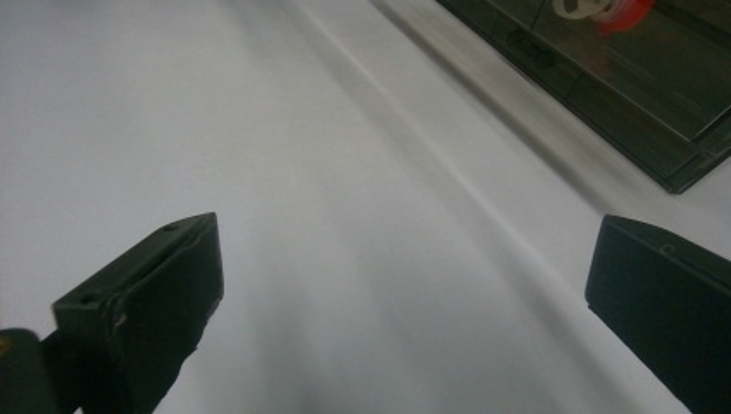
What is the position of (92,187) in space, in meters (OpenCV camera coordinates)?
(-0.125, -0.009, 0.171)

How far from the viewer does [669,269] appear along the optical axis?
66 mm

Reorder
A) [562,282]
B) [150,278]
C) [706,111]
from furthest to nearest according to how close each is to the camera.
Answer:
[562,282] → [706,111] → [150,278]

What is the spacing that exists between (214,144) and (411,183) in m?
0.10

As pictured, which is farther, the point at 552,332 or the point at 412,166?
the point at 412,166

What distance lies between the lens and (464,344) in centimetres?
14.4

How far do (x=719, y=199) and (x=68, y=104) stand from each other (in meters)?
0.35

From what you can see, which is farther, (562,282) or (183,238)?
(562,282)

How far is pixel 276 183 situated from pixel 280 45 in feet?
0.38

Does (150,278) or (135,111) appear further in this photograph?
(135,111)

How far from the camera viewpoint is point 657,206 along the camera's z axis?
0.19 metres

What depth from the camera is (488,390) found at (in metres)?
0.14

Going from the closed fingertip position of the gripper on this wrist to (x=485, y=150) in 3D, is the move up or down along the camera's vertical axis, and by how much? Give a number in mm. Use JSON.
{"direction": "up", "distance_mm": 37}

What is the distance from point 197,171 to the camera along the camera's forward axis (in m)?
0.18

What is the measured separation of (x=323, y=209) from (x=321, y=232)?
12 mm

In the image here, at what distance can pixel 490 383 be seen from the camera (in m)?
0.14

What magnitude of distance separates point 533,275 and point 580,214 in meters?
0.05

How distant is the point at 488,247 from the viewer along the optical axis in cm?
16.9

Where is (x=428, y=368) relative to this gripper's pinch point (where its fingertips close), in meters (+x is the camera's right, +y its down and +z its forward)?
(0.015, 0.053, 0.026)

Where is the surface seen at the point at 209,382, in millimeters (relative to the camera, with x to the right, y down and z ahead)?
(-54, 61, 130)

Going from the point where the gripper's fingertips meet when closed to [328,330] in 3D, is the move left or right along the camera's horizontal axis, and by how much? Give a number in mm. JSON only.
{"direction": "left", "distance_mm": 23}

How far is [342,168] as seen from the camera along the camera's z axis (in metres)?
0.19

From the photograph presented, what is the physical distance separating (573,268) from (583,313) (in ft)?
0.07

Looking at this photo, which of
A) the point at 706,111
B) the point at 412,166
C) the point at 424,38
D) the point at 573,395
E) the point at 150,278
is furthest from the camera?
the point at 424,38

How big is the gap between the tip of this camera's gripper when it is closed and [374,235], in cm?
5.7

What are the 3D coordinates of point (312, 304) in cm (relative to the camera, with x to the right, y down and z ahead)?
(-2.1, 3.9, 14.8)

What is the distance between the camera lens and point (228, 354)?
0.14 meters
